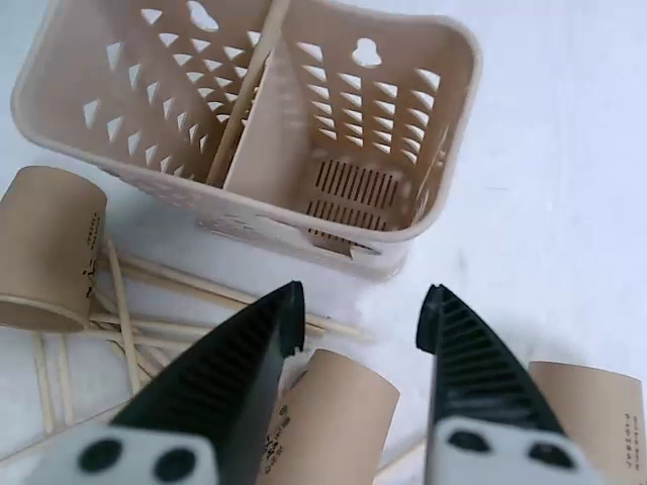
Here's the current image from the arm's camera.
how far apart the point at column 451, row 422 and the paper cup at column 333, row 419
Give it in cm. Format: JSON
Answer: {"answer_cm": 15.6}
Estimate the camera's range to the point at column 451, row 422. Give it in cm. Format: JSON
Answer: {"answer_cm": 8.2}
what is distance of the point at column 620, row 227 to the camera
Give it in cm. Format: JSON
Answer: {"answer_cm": 28.6}
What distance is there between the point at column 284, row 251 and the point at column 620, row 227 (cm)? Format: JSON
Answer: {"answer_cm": 21.3}
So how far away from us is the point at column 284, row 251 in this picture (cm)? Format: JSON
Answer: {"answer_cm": 30.3}
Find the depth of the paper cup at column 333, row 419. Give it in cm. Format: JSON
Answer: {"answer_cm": 22.6}
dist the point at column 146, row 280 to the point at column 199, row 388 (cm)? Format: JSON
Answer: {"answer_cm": 24.1}
